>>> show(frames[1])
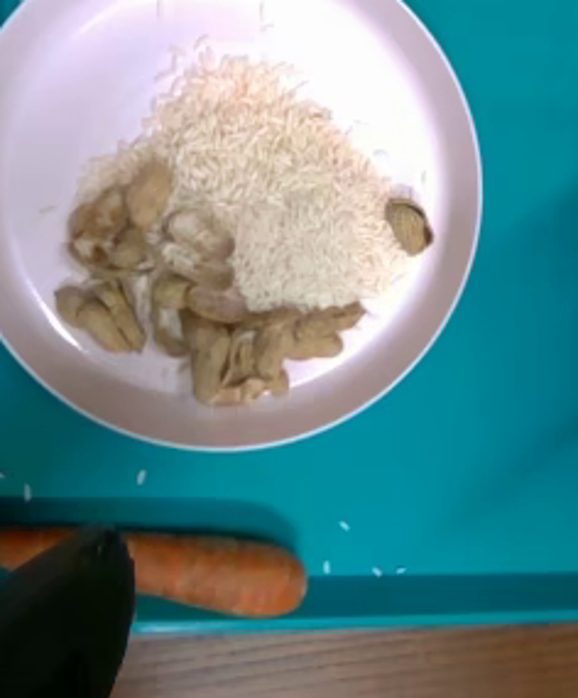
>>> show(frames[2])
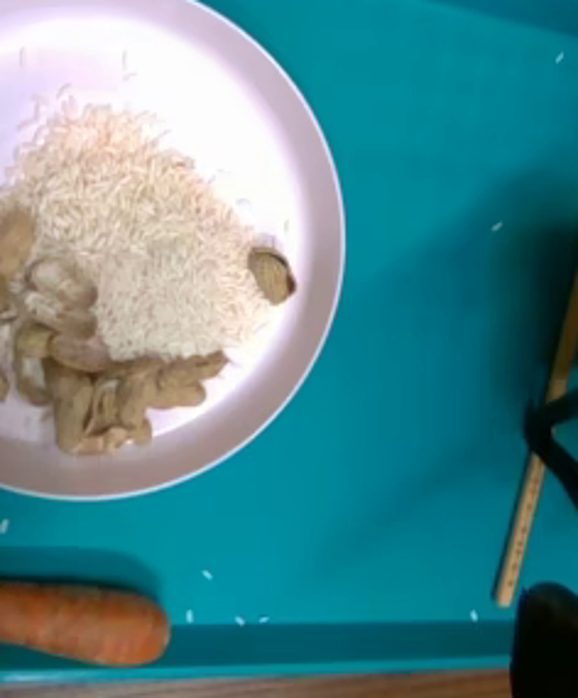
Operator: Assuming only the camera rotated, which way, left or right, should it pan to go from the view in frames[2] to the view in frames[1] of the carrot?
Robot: left
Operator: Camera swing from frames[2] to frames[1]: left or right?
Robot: left
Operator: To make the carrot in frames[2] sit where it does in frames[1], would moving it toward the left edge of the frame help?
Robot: no
